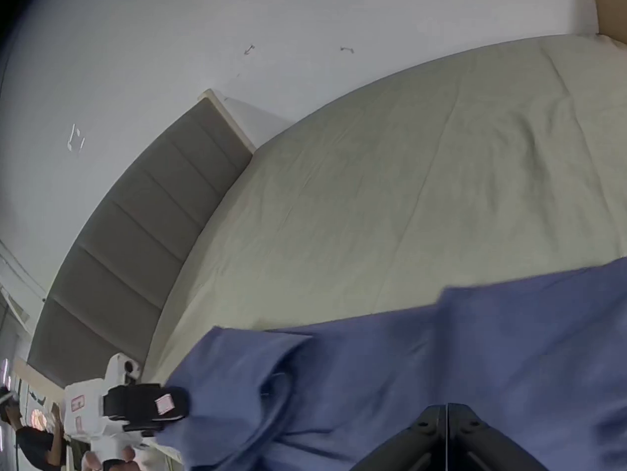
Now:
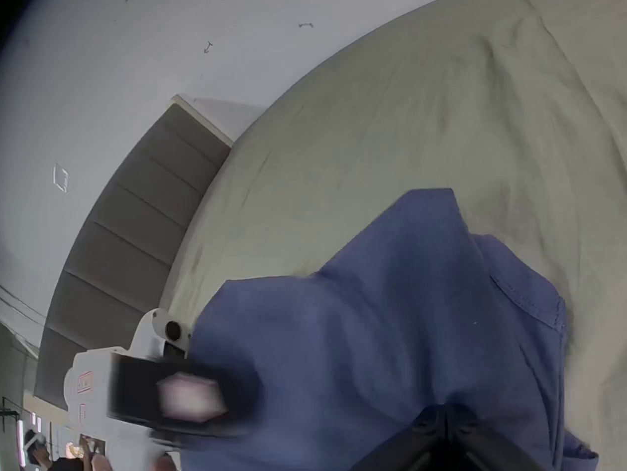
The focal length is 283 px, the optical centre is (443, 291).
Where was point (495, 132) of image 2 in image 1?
[534, 224]
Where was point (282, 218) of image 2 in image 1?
[338, 253]
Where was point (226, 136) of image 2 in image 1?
[250, 142]
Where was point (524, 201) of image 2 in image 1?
[553, 285]
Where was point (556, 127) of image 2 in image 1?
[579, 228]
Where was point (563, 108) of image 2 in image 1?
[585, 211]
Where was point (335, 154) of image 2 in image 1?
[390, 205]
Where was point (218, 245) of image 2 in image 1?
[253, 259]
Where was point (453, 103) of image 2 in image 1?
[500, 186]
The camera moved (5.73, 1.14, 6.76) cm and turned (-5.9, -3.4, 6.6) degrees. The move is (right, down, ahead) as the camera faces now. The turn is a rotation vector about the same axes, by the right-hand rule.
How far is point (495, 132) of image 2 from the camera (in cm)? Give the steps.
In image 1: (534, 224)
Lens distortion: too large to triangulate
Estimated depth ≈ 18.2 cm
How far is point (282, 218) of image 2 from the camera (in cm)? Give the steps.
In image 1: (338, 253)
Lens distortion: too large to triangulate
Estimated depth ≈ 27.1 cm
